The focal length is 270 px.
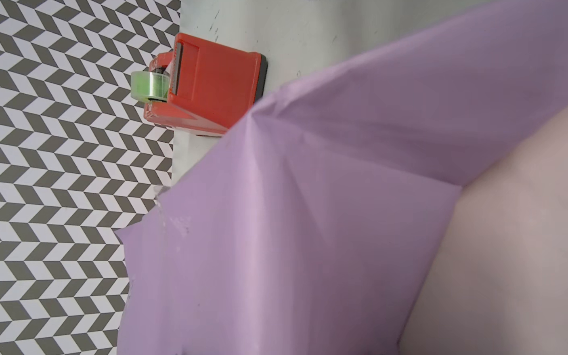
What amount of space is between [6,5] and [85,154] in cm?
22.1

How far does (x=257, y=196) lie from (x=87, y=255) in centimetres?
47.4

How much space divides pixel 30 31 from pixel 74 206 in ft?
0.84

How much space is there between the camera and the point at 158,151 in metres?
0.49

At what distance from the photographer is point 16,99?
0.39m

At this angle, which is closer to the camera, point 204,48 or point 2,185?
point 204,48

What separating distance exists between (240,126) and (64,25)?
554mm

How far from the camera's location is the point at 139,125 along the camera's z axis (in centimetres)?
48.0

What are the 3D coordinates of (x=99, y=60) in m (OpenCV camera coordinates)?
(-0.315, -0.184, 0.462)

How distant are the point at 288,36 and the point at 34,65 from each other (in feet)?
1.44

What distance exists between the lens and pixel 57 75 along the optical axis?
16.67 inches

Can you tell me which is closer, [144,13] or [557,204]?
[557,204]

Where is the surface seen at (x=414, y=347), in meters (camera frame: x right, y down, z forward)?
(0.051, 0.062, 0.103)

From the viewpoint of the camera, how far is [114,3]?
491 mm

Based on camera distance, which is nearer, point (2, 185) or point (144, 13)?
point (2, 185)

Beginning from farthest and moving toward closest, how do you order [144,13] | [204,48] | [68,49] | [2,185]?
[144,13] > [68,49] > [2,185] > [204,48]

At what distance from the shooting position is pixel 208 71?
0.22 meters

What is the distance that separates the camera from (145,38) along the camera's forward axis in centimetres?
51.0

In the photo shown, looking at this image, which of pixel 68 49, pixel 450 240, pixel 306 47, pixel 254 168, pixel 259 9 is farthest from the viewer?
pixel 68 49

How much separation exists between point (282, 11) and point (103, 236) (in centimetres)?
41.7

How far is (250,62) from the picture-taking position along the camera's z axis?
0.751ft

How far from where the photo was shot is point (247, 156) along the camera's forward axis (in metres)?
0.07

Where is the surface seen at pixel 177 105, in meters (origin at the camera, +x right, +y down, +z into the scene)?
(-0.083, -0.052, 0.213)
